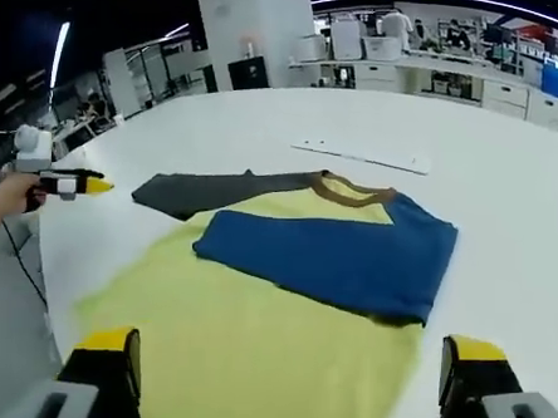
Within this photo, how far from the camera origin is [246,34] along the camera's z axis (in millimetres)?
2418

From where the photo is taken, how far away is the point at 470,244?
0.862ft

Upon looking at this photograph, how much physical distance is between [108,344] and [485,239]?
0.378 m

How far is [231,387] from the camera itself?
0.185m

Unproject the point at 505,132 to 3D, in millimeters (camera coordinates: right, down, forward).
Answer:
(628, -217, 516)

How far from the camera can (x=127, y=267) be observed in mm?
331

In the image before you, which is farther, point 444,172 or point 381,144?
point 381,144

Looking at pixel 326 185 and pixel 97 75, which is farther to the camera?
pixel 97 75

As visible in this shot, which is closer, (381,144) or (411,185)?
(411,185)

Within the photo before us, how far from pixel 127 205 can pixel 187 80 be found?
6.044 meters

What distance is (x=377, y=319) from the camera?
216mm

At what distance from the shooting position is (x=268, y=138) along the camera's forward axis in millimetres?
649

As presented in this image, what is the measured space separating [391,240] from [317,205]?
0.402ft

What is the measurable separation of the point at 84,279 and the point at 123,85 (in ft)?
21.057

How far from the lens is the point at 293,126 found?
2.296 ft

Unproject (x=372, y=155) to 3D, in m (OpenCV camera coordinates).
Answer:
(0.181, -0.105, 0.486)

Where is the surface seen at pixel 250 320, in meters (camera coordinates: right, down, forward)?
(-0.028, 0.108, 0.241)

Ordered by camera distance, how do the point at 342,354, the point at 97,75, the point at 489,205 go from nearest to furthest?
the point at 342,354, the point at 489,205, the point at 97,75

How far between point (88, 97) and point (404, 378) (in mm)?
6617

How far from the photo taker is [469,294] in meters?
0.211

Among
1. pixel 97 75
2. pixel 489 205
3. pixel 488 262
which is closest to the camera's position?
pixel 488 262

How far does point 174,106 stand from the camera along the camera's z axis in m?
1.495

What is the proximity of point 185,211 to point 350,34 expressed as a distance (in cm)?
234.3
